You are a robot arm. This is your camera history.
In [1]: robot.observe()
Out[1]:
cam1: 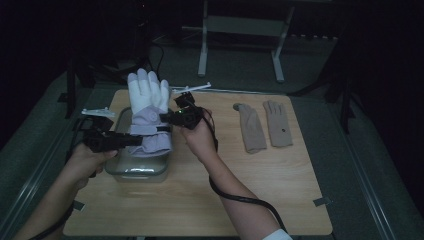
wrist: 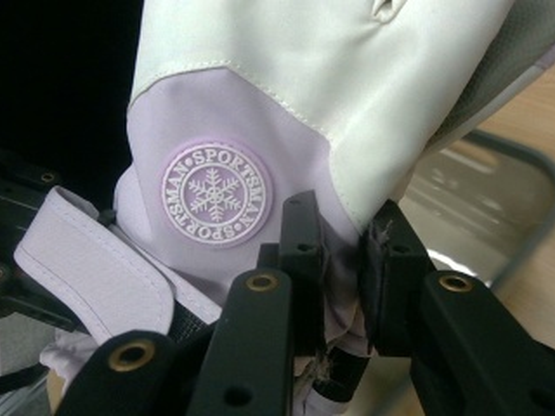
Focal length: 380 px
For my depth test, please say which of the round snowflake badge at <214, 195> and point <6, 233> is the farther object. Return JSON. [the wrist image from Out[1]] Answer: {"result": "point <6, 233>"}
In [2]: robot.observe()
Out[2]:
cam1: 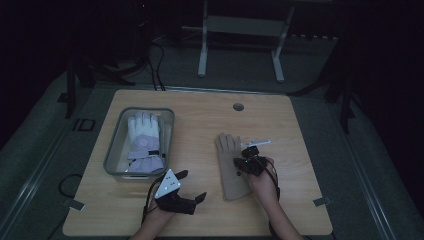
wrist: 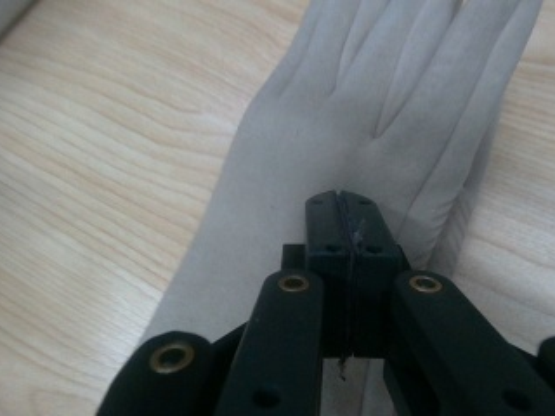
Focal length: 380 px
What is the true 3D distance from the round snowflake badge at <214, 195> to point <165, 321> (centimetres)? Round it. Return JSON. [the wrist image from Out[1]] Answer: {"result_cm": 4}
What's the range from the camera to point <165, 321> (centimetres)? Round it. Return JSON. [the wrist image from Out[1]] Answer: {"result_cm": 11}
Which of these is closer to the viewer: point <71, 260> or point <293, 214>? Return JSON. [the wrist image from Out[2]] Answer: {"result": "point <293, 214>"}
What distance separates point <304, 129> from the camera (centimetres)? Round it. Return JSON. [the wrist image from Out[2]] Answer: {"result_cm": 15}
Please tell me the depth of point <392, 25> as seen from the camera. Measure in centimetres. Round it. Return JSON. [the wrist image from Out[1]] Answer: {"result_cm": 8}
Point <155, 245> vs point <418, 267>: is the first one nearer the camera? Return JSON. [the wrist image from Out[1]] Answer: {"result": false}
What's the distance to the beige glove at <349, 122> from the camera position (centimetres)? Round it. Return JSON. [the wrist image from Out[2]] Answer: {"result_cm": 14}
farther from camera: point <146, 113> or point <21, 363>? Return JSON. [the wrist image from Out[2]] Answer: {"result": "point <146, 113>"}
